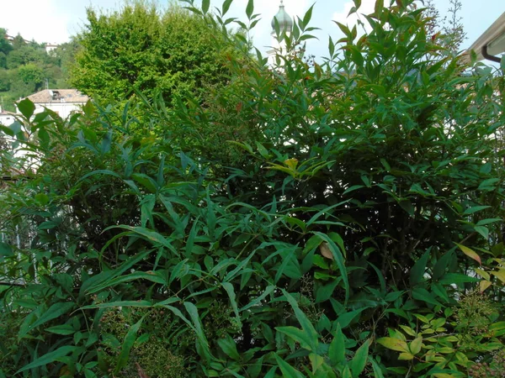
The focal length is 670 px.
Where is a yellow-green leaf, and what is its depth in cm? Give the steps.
Pixel: (393, 343)
Edge pixels: (377, 340), (407, 348)
Size in the image = √((407 − 377)² + (348 − 340)²) = 31 px
Physical size ≈ 4.0 cm
Distance from the camera = focal length × physical size / size in the image = 670 × 4.0 / 31 = 86.5 cm
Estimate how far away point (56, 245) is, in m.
0.888
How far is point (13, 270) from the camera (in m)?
0.887
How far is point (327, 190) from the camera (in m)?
0.890
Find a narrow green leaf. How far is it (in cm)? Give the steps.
Pixel: (337, 260)
Edge pixels: (307, 223), (348, 298)
Size in the image = √((348 − 307)² + (298 − 223)²) = 85 px
Physical size ≈ 10.9 cm
Distance from the camera = focal length × physical size / size in the image = 670 × 10.9 / 85 = 85.9 cm
